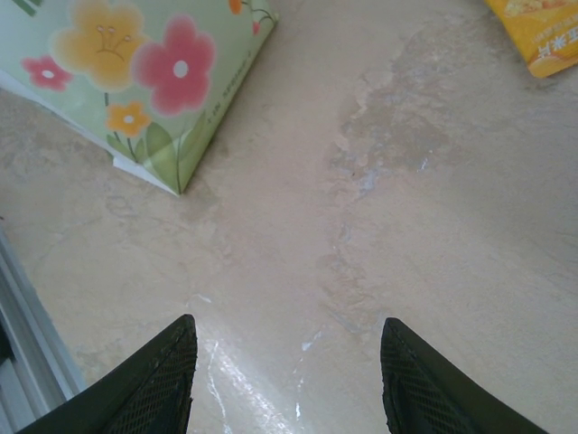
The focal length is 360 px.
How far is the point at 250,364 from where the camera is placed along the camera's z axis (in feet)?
0.90

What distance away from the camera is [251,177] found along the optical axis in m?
0.32

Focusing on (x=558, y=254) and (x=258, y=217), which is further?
(x=258, y=217)

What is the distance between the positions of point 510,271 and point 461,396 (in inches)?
7.95

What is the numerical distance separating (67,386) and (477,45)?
0.47 meters

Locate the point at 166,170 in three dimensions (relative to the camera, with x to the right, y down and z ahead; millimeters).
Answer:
(-104, -38, 306)

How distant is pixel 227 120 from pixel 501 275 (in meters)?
0.27

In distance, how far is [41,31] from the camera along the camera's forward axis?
0.19 metres

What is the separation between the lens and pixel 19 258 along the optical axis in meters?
0.41

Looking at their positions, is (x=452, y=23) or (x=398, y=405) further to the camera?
(x=452, y=23)

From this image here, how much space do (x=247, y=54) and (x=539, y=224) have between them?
0.870ft

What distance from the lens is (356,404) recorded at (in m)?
0.24

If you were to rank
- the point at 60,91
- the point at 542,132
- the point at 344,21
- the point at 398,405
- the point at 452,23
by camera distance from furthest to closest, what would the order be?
1. the point at 344,21
2. the point at 452,23
3. the point at 542,132
4. the point at 60,91
5. the point at 398,405

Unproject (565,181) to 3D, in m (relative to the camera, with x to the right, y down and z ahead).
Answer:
(0.181, -0.022, 0.229)

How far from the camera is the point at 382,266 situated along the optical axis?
25.8 centimetres

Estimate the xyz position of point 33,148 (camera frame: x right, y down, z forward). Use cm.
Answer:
(-32.6, -8.5, 45.5)

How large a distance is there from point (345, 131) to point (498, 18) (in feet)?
0.47

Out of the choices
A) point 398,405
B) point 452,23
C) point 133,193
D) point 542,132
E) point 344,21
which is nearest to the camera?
point 398,405

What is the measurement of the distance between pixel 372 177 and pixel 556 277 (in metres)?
0.14

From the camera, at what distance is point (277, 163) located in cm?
31.3

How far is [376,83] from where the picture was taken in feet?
0.98

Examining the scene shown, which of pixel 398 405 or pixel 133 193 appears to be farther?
pixel 133 193

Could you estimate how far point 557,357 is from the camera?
20.8 cm
